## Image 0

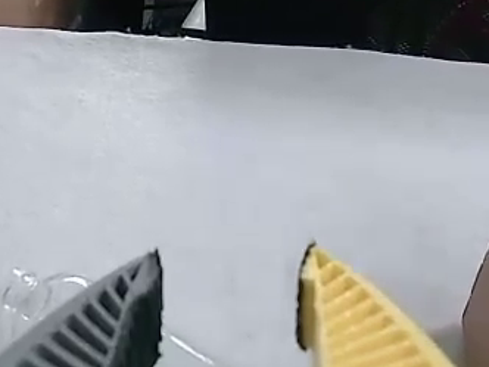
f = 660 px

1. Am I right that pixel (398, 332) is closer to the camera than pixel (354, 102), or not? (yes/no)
yes
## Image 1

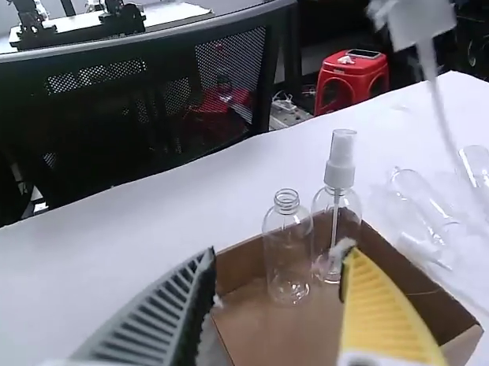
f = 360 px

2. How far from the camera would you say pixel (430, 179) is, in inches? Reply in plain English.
The camera is 16.5 in from pixel (430, 179).
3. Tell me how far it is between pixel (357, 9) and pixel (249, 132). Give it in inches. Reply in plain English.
77.0 in or so.
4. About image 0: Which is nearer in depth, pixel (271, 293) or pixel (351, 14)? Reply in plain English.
Pixel (271, 293) is closest.
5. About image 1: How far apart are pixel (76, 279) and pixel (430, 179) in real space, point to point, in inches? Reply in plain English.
Close to 16.2 in.
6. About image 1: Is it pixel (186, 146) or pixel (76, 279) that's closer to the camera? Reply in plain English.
I'd say pixel (76, 279).
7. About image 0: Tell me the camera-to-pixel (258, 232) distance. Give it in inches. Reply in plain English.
It's 12.7 in away.
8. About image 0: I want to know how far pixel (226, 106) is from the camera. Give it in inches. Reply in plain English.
Depth: 15.9 in.
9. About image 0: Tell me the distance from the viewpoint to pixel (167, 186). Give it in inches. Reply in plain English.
About 13.5 in.
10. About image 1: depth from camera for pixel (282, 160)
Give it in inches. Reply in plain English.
It's about 19.7 in away.
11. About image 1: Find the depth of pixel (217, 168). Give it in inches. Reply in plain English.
20.1 in or so.
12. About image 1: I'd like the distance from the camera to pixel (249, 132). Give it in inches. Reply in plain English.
Pixel (249, 132) sits about 29.2 in away.
